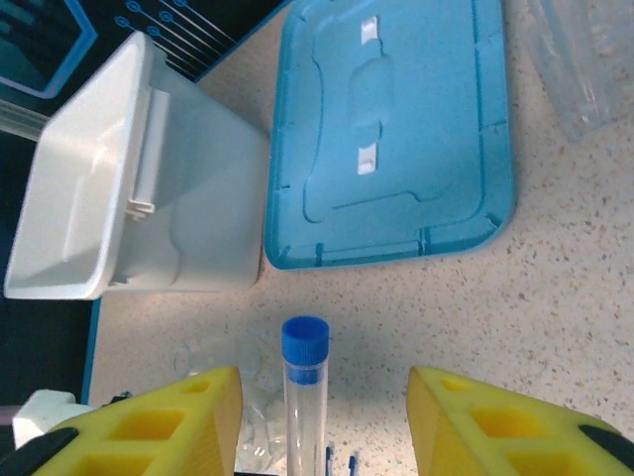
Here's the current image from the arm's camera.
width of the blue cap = 14 mm
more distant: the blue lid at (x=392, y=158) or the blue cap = The blue lid
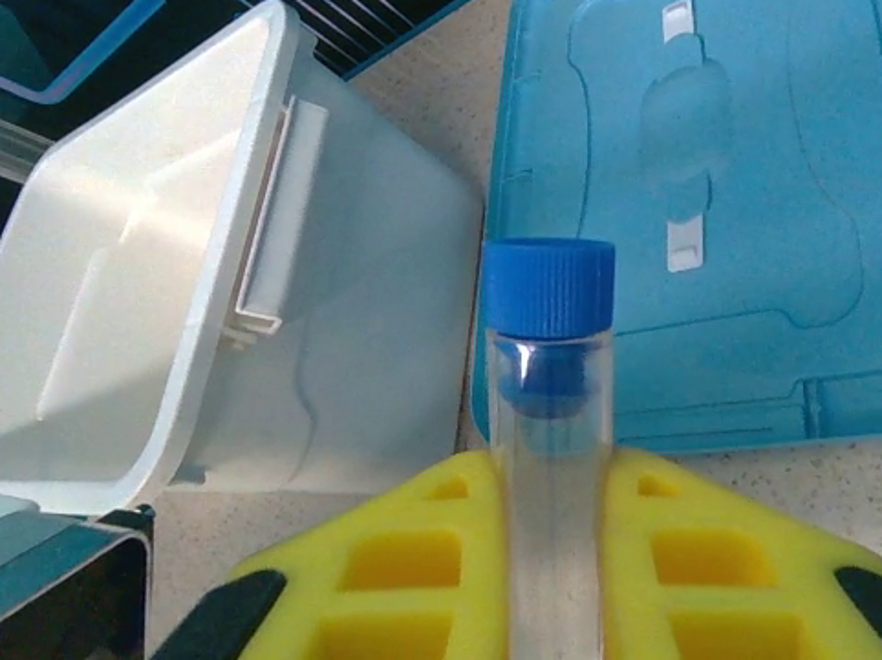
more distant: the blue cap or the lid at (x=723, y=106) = The lid
